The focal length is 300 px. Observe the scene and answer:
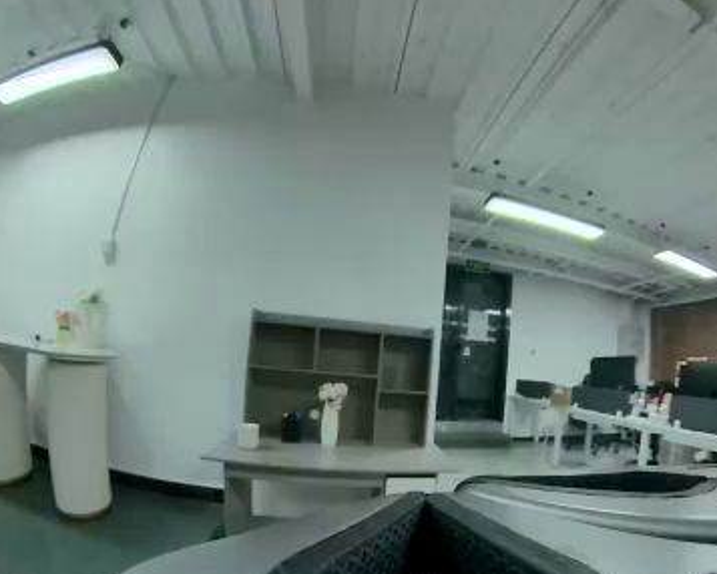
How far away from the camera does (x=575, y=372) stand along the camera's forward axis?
374.7 centimetres

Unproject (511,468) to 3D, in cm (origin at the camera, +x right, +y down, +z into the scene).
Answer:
(162.5, 195.3, 263.0)

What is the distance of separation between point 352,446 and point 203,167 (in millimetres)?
1702

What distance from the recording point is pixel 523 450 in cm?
320.1

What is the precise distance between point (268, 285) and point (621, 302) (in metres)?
5.455

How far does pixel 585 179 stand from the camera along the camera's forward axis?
7.308 ft

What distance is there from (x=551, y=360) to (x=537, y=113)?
3.441 m

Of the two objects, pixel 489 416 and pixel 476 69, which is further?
pixel 489 416

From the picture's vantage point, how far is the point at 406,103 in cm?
186.2

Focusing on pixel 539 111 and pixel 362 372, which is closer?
pixel 362 372

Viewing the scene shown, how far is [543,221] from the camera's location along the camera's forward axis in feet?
7.294

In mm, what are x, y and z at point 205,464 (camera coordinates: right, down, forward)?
(-823, 869, 1353)

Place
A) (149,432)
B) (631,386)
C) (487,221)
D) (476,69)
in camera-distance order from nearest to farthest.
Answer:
(149,432) → (476,69) → (631,386) → (487,221)

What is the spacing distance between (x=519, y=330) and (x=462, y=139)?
280.6cm

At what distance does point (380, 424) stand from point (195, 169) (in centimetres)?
173.9

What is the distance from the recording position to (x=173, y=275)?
5.115 feet

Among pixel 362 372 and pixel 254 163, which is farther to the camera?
pixel 254 163

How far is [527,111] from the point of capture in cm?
176.3

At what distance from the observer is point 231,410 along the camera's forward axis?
4.662 feet

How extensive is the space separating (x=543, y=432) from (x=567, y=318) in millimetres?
1810

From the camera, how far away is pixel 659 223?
2.344 m

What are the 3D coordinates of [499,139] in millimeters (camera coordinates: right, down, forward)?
(1022, -1174, 2125)

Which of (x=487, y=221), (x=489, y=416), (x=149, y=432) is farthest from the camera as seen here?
(x=489, y=416)
